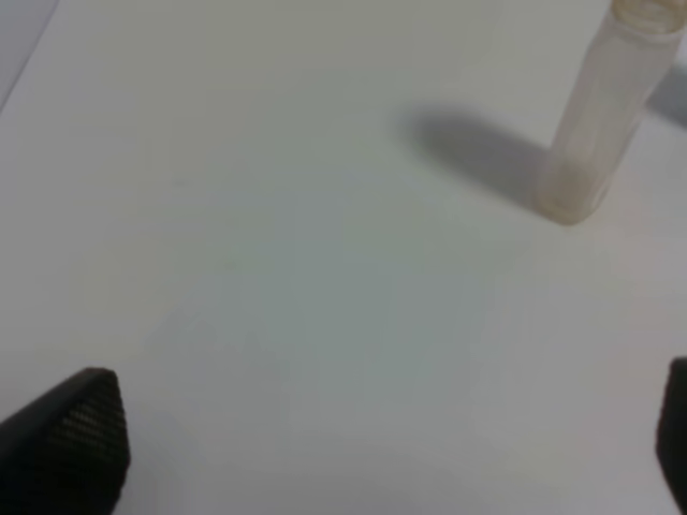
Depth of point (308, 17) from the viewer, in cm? I'd estimate 54.2 centimetres.
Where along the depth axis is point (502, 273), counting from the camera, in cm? That's 37.3 centimetres.
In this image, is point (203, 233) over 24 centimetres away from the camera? Yes
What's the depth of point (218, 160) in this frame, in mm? Approximately 428 millimetres.
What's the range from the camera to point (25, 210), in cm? Point (25, 210) sits about 39.7 centimetres away.
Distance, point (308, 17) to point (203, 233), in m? Estimated: 0.245 metres.
